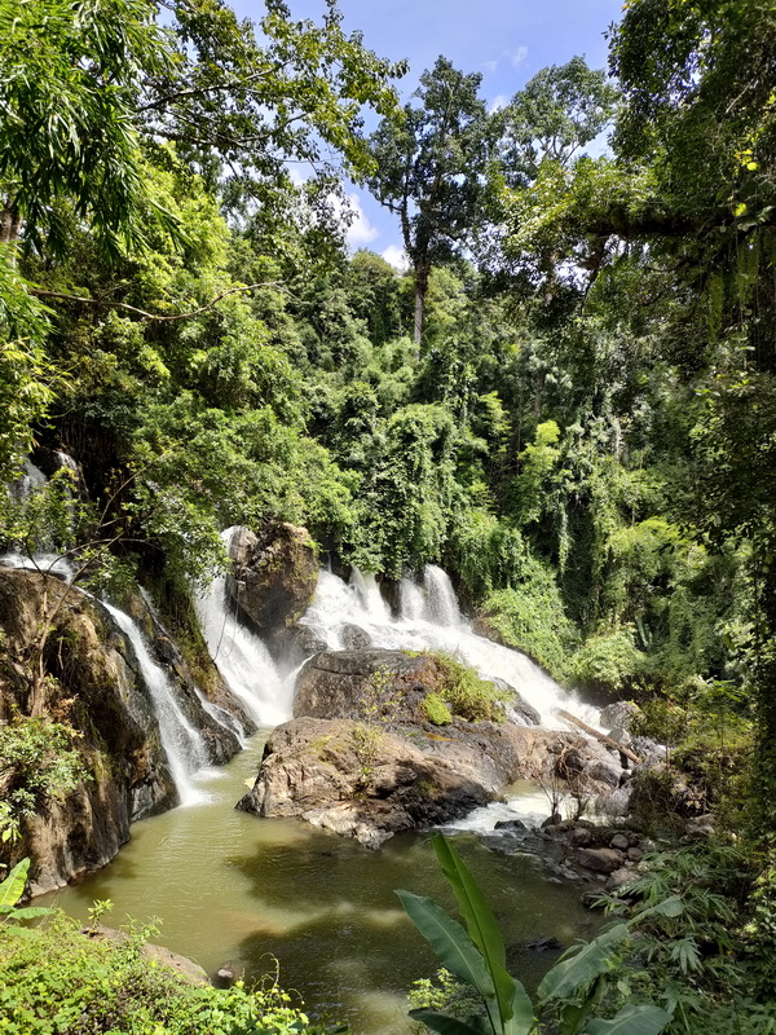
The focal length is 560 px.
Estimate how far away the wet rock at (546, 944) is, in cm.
526.4
